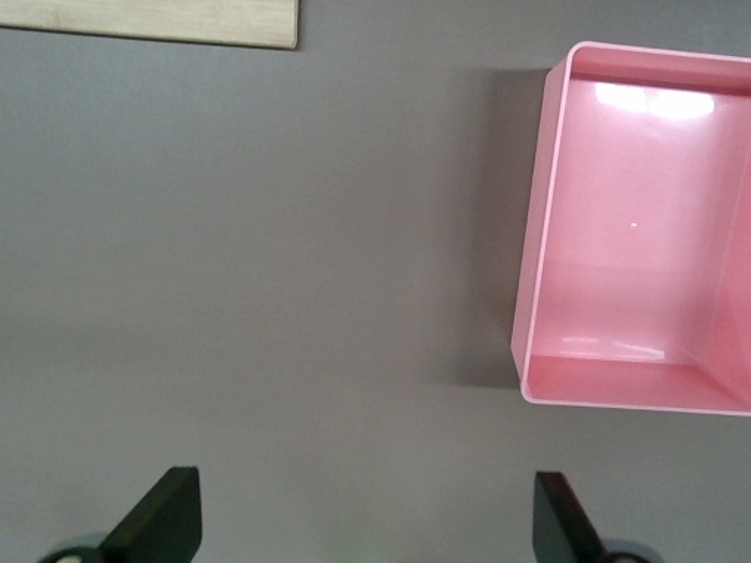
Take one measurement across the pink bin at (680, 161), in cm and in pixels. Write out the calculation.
Real span ≈ 32.2 cm
Edge pixels: (653, 409), (699, 56)
Span in pixels = √((699 − 653)² + (409 − 56)²) = 356 px
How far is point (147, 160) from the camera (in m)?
0.573
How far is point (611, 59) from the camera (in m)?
0.501
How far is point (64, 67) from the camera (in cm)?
55.0
